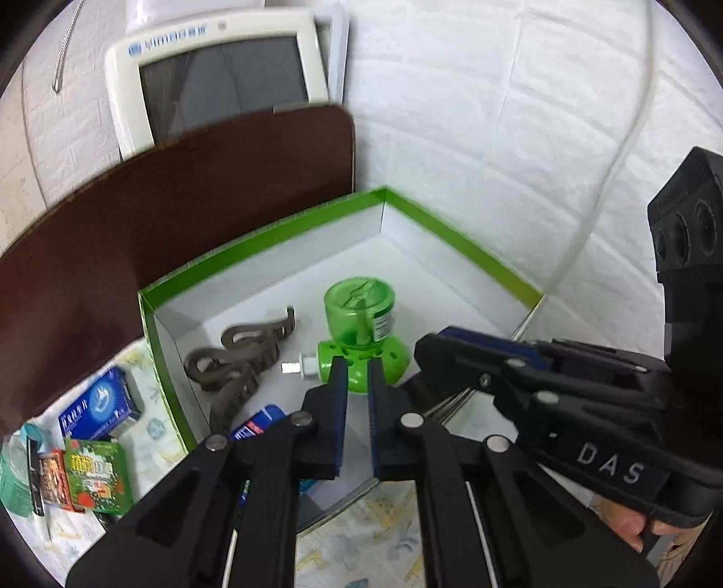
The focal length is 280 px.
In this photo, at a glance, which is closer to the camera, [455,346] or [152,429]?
[455,346]

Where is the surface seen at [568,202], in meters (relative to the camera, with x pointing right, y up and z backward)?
(0.156, 0.071, -0.160)

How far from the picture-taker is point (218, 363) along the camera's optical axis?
6.92 inches

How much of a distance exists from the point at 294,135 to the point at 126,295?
0.661 ft

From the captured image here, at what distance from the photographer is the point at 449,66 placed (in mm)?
161

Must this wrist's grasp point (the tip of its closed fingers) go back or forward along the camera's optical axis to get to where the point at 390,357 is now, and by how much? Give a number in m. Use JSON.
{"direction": "forward", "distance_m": 0.041}

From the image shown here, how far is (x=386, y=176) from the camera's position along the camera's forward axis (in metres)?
0.277

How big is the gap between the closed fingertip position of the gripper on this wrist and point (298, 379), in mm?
94

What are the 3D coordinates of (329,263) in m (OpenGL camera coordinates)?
(-0.036, 0.034, -0.292)

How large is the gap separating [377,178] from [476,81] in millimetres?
156

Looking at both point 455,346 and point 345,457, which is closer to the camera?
point 455,346

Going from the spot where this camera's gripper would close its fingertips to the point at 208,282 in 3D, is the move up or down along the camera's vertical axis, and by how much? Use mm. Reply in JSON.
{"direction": "up", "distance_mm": 47}

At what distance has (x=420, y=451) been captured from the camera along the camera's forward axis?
2.59 inches

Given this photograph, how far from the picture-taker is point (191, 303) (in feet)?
0.707

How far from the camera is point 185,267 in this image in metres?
0.191

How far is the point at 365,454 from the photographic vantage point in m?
0.170

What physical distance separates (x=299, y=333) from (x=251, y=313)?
5.2 cm

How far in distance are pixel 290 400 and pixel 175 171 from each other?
0.631 feet

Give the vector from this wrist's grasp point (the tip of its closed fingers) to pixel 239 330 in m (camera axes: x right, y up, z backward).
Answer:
(-0.092, 0.009, -0.062)

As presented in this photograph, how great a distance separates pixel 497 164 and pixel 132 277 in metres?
0.310

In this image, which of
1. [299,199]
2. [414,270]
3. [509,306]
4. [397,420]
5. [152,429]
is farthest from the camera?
[414,270]

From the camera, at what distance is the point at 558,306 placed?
0.680 ft

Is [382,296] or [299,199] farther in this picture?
[299,199]

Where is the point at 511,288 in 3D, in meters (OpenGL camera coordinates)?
(0.131, 0.007, -0.220)

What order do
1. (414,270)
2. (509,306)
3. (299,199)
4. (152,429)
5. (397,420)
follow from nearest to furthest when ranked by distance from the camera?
1. (397,420)
2. (152,429)
3. (509,306)
4. (299,199)
5. (414,270)

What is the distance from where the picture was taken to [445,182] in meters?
0.234

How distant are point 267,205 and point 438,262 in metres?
0.177
